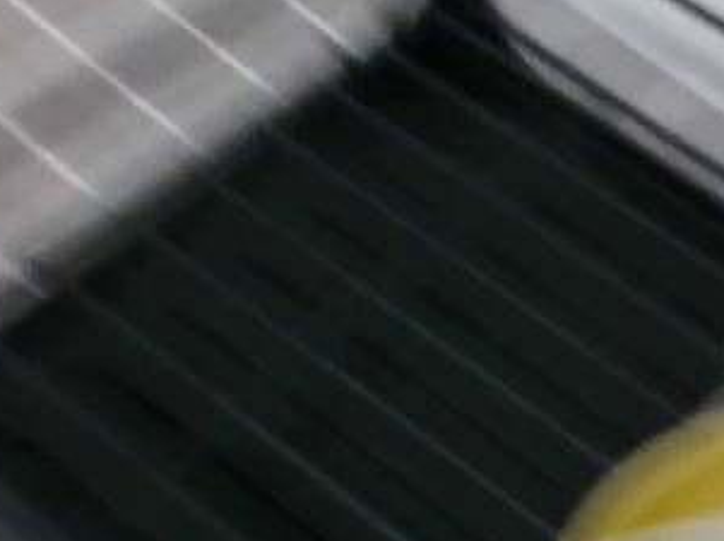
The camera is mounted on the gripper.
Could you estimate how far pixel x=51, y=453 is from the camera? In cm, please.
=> 36 centimetres
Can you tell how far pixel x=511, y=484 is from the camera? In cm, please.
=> 37 centimetres
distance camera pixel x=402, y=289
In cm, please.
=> 40 centimetres
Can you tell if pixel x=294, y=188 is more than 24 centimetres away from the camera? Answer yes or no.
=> yes
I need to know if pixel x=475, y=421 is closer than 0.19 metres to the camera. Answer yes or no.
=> no
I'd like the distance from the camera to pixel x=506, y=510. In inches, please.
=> 14 inches
